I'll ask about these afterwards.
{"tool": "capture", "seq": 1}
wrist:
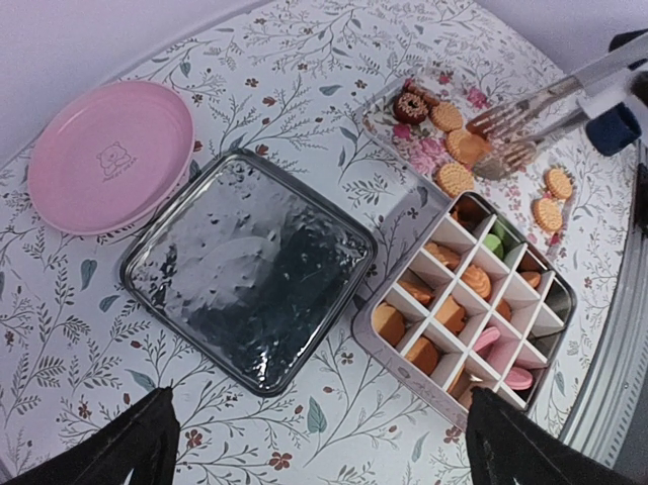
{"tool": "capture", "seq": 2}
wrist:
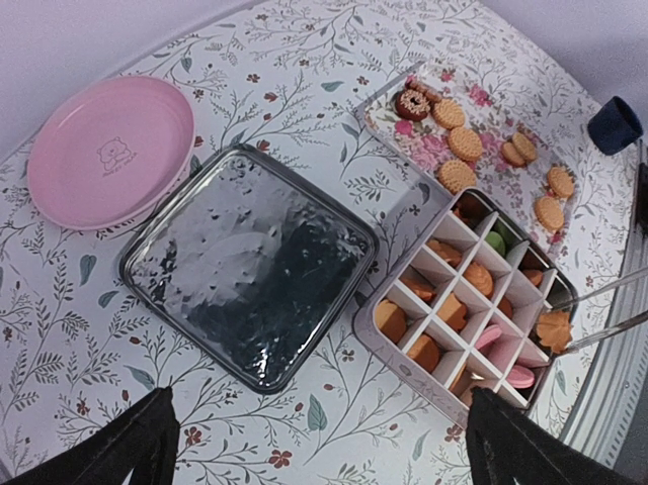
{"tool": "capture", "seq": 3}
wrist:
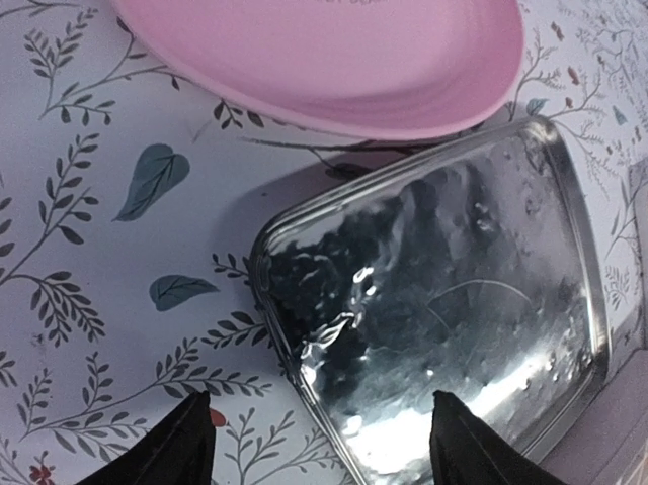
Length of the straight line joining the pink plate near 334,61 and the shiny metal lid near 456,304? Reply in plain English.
Around 11.3 cm.

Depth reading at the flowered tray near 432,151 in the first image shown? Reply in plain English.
The flowered tray near 432,151 in the first image shown sits about 39.4 cm away.

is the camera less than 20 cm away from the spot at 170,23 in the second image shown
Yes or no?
No

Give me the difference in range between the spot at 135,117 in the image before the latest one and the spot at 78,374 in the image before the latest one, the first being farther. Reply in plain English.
9.7 cm, approximately.

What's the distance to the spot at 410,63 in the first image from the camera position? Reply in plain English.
46.2 cm, roughly.

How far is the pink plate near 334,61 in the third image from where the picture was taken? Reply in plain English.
Looks like 12.6 cm.

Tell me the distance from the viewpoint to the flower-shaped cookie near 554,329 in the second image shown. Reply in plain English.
Approximately 26.1 cm.

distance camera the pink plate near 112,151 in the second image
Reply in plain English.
Estimated at 32.0 cm.

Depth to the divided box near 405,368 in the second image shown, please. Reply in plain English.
I'd say 26.3 cm.

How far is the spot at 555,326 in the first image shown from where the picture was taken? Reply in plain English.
The camera is 29.0 cm from the spot at 555,326 in the first image shown.

